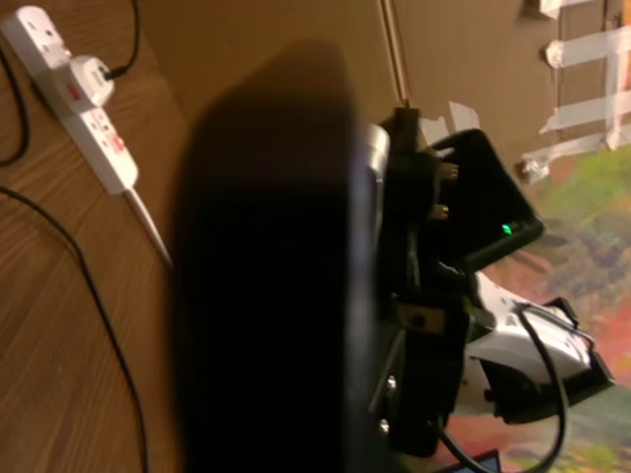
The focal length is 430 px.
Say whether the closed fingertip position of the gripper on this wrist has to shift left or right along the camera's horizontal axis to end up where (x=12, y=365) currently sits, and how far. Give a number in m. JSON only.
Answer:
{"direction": "left", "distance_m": 0.222}

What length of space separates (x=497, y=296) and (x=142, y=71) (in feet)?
2.149

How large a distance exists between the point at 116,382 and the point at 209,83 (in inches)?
23.67

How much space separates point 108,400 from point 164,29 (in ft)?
2.150

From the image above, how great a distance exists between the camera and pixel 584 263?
1145 millimetres

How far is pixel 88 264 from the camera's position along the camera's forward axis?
0.427m

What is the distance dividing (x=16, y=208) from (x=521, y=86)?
2.941 ft

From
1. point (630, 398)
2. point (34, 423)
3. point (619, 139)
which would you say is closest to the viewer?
point (34, 423)

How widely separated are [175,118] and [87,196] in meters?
0.385

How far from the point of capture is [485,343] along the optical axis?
1.040ft

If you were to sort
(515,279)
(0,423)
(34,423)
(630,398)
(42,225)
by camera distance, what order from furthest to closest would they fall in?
(630,398), (515,279), (42,225), (34,423), (0,423)

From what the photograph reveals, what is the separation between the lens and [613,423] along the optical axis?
1.564 meters

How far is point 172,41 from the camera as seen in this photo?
78.0 cm

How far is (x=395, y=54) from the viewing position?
82.1 centimetres

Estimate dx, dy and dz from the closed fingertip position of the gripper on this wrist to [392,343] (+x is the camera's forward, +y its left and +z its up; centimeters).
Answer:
(5.2, -3.0, -0.3)

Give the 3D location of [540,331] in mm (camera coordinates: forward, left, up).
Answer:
(361, -188, -80)

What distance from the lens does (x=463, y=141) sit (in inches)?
8.74

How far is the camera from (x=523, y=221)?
212mm

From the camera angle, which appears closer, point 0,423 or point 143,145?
point 0,423

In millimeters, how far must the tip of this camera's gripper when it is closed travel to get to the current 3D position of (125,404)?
401

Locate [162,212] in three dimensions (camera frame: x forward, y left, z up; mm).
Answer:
(631, 229, 36)

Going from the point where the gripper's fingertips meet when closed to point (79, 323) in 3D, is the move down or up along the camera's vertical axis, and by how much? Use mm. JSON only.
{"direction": "down", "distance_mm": 48}

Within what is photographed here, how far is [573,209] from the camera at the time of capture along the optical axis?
3.452ft

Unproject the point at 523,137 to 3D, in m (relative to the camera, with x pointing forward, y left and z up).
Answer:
(0.937, -0.451, 0.216)

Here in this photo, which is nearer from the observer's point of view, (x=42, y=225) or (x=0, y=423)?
(x=0, y=423)

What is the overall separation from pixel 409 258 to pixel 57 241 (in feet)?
1.185

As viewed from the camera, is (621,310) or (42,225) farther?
(621,310)
